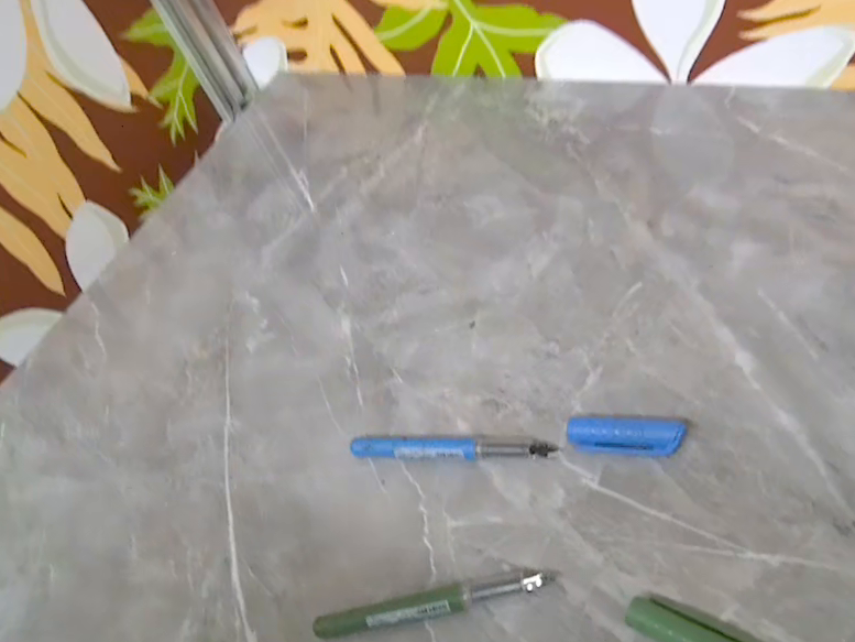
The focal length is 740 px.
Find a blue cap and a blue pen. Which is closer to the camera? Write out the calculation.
Blue cap: pixel (596, 434), depth ≈ 37.5 cm
Blue pen: pixel (376, 447), depth ≈ 42.4 cm
Comparison: 37.5 < 42.4
Answer: blue cap
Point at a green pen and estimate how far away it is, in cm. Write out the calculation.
Location: (449, 599)
Endpoints: (313, 633), (550, 574)
Apparent span = sqrt((550 - 313)^2 + (633 - 574)^2) = 244 px
Actual span ≈ 12.2 cm
Depth = focal length * actual span / apparent span = 740 * 12.2 / 244 = 37.0 cm
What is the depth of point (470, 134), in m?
0.571
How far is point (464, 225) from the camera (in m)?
0.515
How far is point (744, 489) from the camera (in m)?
0.343
